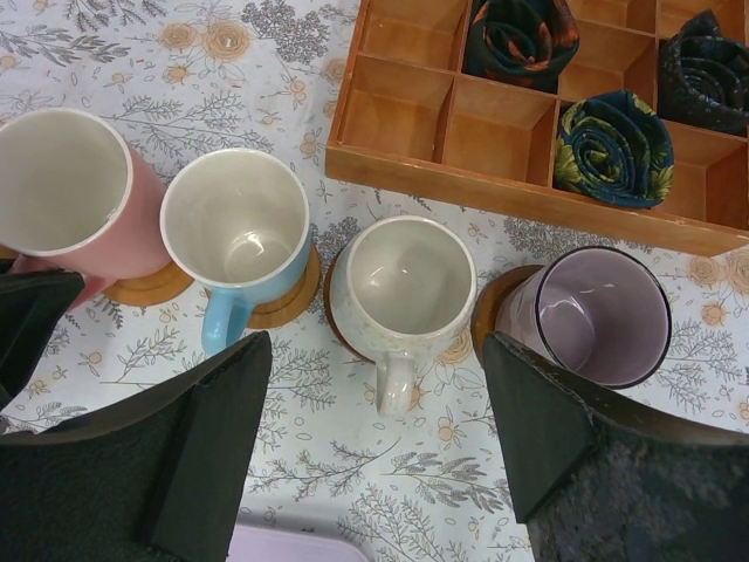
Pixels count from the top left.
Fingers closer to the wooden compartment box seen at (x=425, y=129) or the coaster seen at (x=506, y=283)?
the coaster
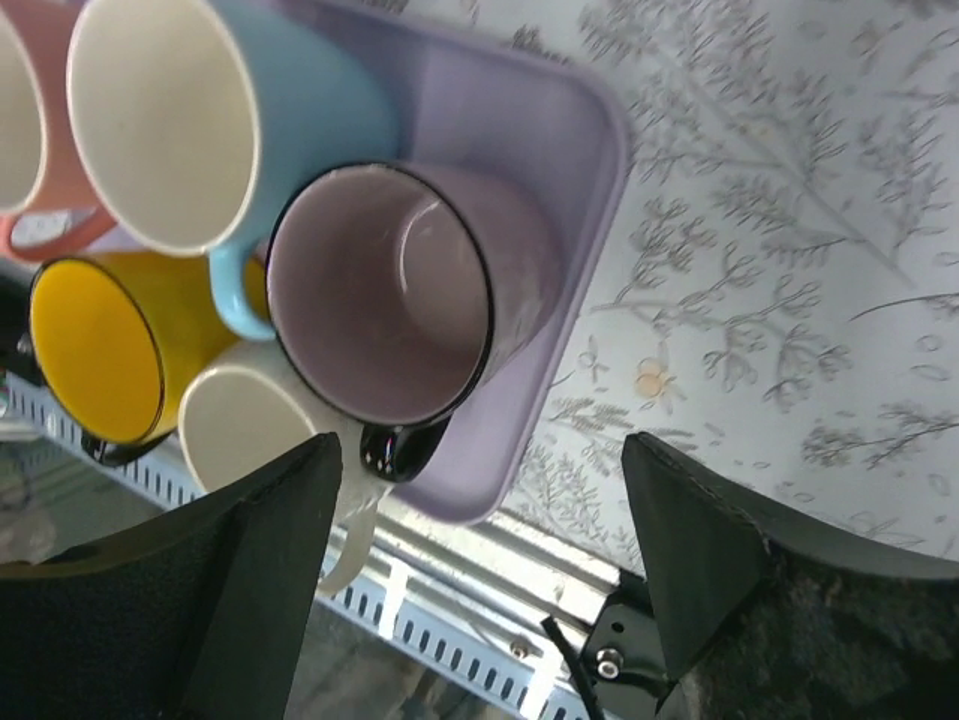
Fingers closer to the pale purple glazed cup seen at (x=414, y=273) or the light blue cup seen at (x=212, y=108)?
the pale purple glazed cup
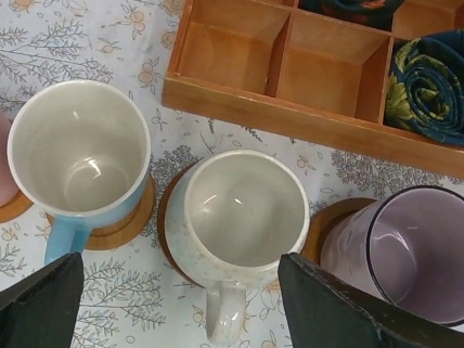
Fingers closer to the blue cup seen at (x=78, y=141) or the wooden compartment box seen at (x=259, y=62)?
the blue cup
